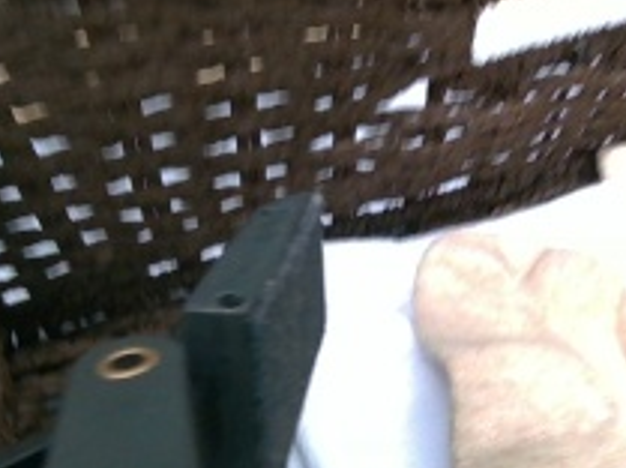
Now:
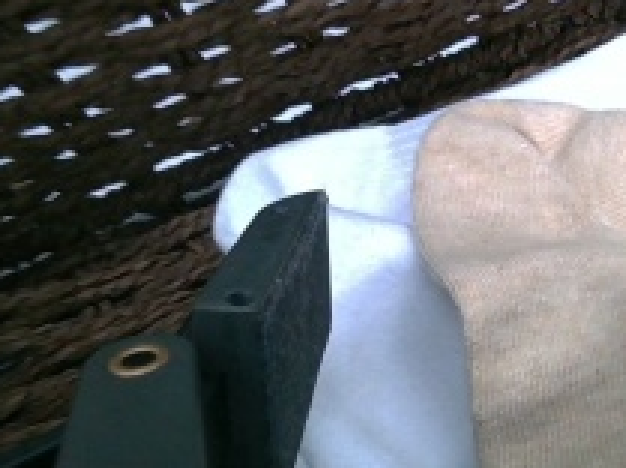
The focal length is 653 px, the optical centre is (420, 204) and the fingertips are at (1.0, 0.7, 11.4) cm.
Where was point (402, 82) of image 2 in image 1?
[406, 208]
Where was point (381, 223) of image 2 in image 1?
[388, 314]
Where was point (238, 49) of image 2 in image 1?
[292, 173]
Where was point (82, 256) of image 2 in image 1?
[134, 320]
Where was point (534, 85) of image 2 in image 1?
[510, 222]
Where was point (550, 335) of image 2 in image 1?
[512, 402]
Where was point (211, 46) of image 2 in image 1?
[274, 169]
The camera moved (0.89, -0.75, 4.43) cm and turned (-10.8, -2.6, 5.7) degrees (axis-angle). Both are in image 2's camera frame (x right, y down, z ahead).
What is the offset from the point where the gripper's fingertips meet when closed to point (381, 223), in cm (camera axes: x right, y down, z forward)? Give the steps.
Match in image 1: (388, 314)
Lens distortion: small
With the camera's turn undone = (388, 314) rotated by (10.8, 2.6, -5.7) degrees = (423, 191)
Shift in x = 423 - 381 = 42 px
Pixels from centre = 423 - 420 = 3 px
Depth = (focal length * move right - pixels from centre * move ahead) / shift = (653 * 0.89 - 3 * 4.43) / 42 = (581.17 - 13.29) / 42 = 567.88 / 42 = 13.5 cm
Right of the camera = (x - centre x) * depth / focal length = (381 - 420) * 13.5 / 653 = -0.8 cm
Down from the camera = (y - centre y) * depth / focal length = (223 - 204) * 13.5 / 653 = 0.4 cm
Offset = (right, down, depth) - fingertips = (-0.8, 0.4, 13.5) - (1.0, 0.7, 11.4) = (-1.8, -0.3, 2.1) cm
Is that point where the fingertips would close? no
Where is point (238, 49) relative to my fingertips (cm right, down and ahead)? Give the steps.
Match in image 1: (292, 173)
Lens distortion: small
With the camera's turn undone = (292, 173) rotated by (10.8, 2.6, -5.7) degrees = (311, 60)
Shift in x = 311 - 238 = 73 px
Pixels from centre = 311 - 420 = -109 px
Depth = (focal length * move right - pixels from centre * move ahead) / shift = (653 * 0.89 - (-109) * 4.43) / 73 = (581.17 - (-482.87)) / 73 = 1064.04 / 73 = 14.6 cm
Right of the camera = (x - centre x) * depth / focal length = (238 - 420) * 14.6 / 653 = -4.1 cm
Down from the camera = (y - centre y) * depth / focal length = (49 - 204) * 14.6 / 653 = -3.5 cm
Offset = (right, down, depth) - fingertips = (-4.1, -3.5, 14.6) - (1.0, 0.7, 11.4) = (-5.1, -4.2, 3.2) cm
Is that point where the fingertips would close? no
